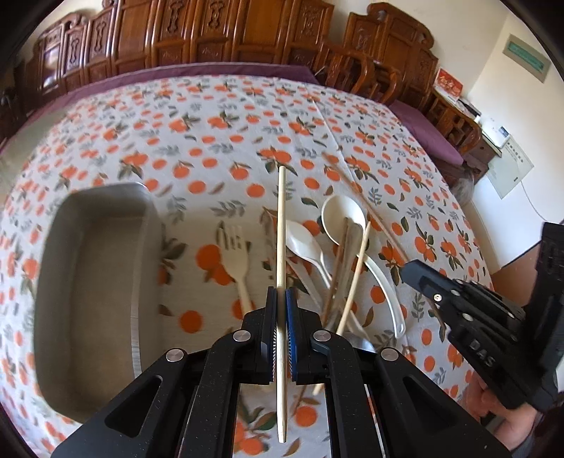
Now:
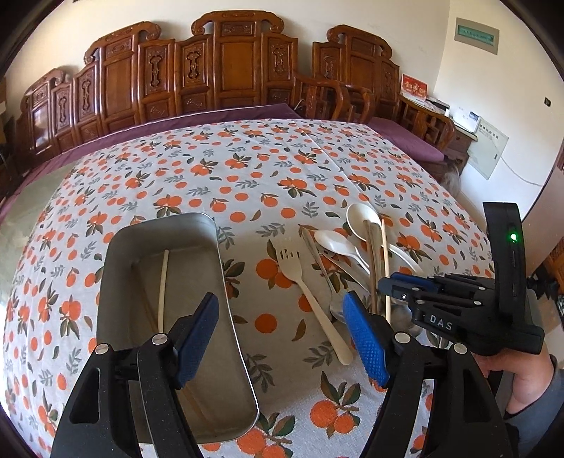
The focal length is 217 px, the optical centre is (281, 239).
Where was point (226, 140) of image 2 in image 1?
[220, 94]
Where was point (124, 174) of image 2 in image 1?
[105, 124]
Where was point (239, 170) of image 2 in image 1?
[220, 131]
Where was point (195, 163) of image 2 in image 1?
[176, 118]
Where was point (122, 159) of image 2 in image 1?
[110, 106]
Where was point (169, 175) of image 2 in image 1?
[146, 129]
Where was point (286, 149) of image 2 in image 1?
[283, 114]
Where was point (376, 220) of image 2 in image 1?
[360, 221]
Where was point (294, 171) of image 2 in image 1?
[282, 141]
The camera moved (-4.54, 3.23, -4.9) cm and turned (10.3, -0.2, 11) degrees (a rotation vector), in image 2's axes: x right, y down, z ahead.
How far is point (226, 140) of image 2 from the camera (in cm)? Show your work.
In image 1: (220, 94)
Lens distortion: too large to triangulate
Depth ~ 46.6 cm
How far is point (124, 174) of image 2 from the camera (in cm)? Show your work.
In image 1: (105, 124)
Lens distortion: too large to triangulate
Depth ~ 35.7 cm
